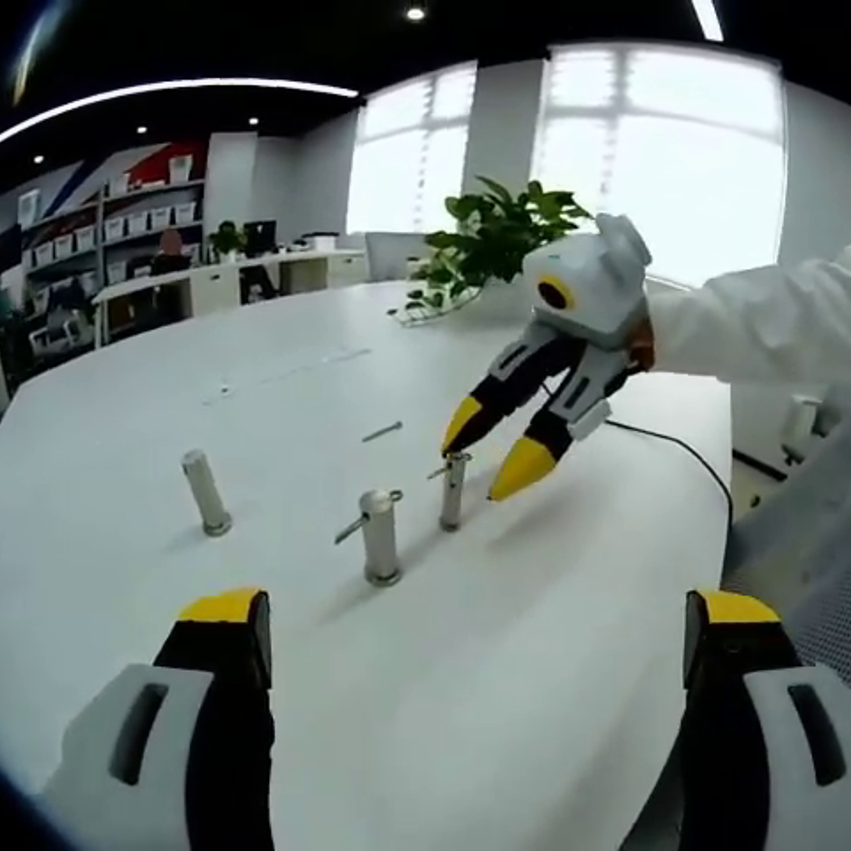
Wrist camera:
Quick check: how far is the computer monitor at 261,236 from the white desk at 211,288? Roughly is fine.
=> 1097 mm
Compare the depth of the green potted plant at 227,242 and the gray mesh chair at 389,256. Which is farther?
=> the green potted plant
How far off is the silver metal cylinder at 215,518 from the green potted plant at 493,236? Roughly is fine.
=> 785 mm
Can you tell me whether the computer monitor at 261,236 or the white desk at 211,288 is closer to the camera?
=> the white desk
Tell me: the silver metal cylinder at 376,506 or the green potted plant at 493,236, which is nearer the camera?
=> the silver metal cylinder
